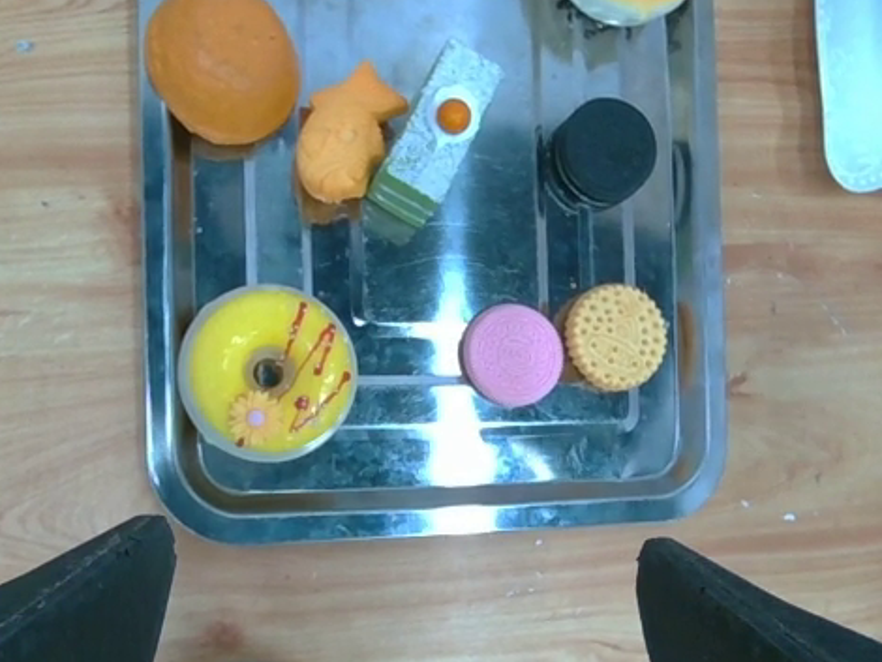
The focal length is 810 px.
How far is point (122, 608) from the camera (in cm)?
12.4
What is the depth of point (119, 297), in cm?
32.4
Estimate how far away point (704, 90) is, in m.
0.379
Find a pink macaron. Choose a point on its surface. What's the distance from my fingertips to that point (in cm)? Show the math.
Where the fingertips would meet: at (402, 546), depth ≈ 14.9 cm
Pink macaron: at (511, 351), depth ≈ 35.4 cm
Ahead = object depth − fingertip depth = 35.4 − 14.9 = 20.5 cm
Right of the fingertips ≈ 4.6 cm
Down from the fingertips ≈ -6.0 cm
Distance = √(ahead² + right² + down²) = √(20.5² + 4.6² + (-6.0)²) = 21.8 cm
